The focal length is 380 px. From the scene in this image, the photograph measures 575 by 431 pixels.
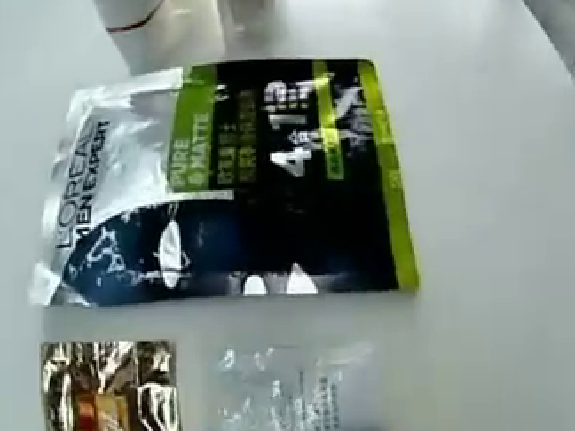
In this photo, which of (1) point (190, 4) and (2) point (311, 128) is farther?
(1) point (190, 4)

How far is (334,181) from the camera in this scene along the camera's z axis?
149 millimetres

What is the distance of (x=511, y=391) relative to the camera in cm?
11.5

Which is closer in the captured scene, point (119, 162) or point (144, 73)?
point (119, 162)

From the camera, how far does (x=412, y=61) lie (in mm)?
182

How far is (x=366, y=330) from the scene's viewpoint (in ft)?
0.417

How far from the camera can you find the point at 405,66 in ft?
0.590

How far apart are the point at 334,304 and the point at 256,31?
14.6 centimetres

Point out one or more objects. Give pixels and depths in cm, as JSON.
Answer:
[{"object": "green-black pouch", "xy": [231, 180], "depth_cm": 14.9}, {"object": "gold sachet", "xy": [109, 407], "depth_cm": 11.6}]

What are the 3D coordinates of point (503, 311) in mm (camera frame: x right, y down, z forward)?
(86, 35, 128)

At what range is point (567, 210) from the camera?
147 millimetres

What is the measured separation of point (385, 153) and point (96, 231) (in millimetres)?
126

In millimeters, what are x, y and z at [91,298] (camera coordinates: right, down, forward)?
(-78, 30, 131)

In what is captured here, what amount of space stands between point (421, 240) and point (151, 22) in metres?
0.161

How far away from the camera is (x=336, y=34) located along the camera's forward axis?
19.0 centimetres

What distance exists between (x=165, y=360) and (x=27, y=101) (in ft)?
0.602

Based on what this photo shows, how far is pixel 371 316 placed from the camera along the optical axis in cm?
12.9

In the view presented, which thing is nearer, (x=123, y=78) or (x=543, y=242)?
(x=543, y=242)
